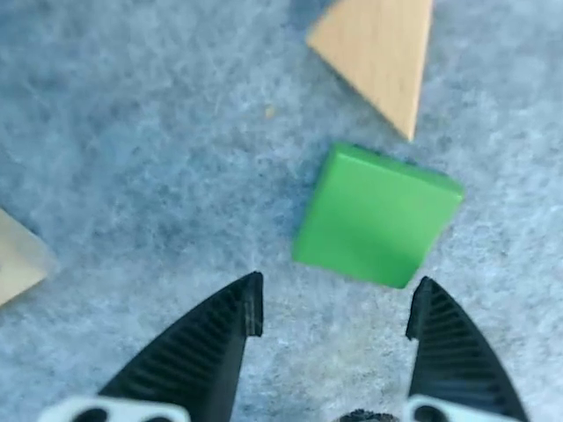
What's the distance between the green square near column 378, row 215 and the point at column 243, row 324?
Roughly 4.7 centimeters
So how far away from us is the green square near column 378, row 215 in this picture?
Roughly 10.2 centimeters
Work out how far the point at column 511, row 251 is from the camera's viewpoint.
Roughly 11.8 centimeters
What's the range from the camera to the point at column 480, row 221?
Roughly 11.2 centimeters
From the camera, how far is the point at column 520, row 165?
Roughly 10.3 centimeters
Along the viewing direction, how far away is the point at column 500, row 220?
Roughly 11.2 centimeters
